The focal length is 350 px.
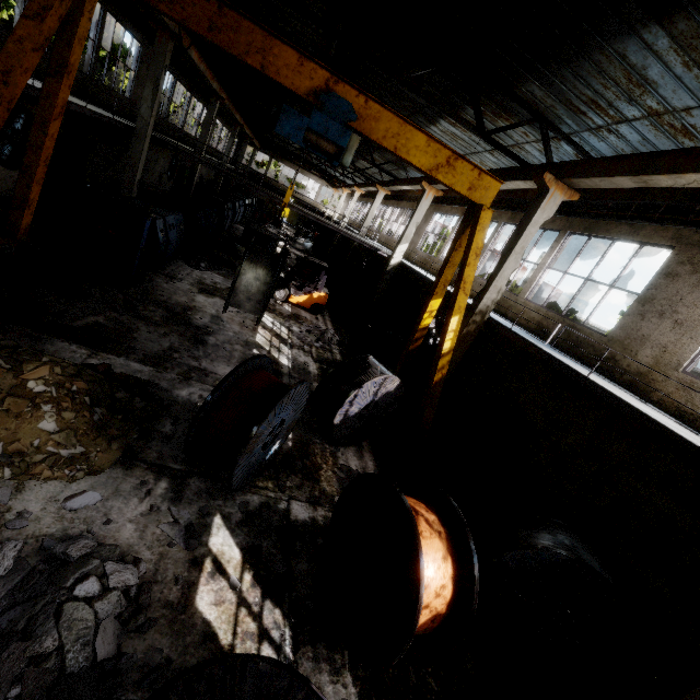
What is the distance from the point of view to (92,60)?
1448 cm

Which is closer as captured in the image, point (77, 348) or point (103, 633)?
point (103, 633)

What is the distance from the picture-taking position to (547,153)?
10.4m

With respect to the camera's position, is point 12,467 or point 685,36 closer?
point 12,467

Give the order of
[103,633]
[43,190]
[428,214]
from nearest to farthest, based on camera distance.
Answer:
[103,633]
[43,190]
[428,214]

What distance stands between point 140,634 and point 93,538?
1295 millimetres

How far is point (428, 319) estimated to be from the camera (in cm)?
1067

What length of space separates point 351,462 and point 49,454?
5345 mm

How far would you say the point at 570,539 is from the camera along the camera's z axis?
17.1ft

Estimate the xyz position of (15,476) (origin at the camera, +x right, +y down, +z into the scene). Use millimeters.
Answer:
(-4263, 1612, 4465)

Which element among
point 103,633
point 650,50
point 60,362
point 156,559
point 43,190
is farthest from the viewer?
point 43,190

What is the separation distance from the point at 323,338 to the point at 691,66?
455 inches

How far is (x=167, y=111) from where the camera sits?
23.3 meters

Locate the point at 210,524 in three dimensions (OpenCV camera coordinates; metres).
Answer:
(-2.03, 2.54, 5.10)

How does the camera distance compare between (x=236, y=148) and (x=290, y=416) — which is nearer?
(x=290, y=416)

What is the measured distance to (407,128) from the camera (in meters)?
7.87

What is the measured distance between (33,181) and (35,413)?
6178 millimetres

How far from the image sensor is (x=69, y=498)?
179 inches

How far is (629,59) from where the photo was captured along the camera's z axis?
6.75 meters

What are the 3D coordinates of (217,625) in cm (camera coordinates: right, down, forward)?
(-154, 318, 405)

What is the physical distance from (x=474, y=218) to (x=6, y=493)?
9947 mm

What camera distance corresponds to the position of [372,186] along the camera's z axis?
28.8m

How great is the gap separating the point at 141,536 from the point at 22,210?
27.6ft
